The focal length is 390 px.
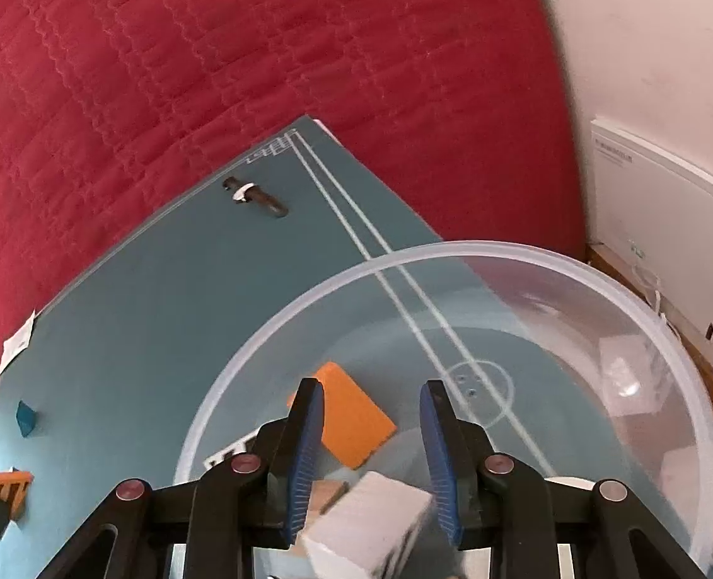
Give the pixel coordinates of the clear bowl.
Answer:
(683,366)

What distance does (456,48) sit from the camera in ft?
1.81

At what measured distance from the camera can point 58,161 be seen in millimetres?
482

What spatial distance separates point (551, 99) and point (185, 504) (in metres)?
0.83

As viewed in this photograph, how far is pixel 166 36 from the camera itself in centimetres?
43.4

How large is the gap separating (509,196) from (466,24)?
1.179ft

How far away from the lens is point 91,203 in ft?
1.77

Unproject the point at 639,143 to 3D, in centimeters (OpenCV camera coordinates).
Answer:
(50.9, -26.6, 53.1)

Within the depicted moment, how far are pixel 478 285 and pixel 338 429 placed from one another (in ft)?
0.32

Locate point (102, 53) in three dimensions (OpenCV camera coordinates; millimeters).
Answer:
(-387, -354, 414)

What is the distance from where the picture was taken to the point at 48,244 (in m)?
0.55

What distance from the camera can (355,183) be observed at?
13.56 inches

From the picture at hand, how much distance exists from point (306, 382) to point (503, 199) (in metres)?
0.73

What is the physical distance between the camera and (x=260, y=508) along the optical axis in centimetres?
6.9

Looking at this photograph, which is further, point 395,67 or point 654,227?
point 654,227

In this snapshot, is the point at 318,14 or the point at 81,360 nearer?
the point at 81,360

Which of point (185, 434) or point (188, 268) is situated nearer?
point (185, 434)

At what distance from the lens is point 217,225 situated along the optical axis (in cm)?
41.8
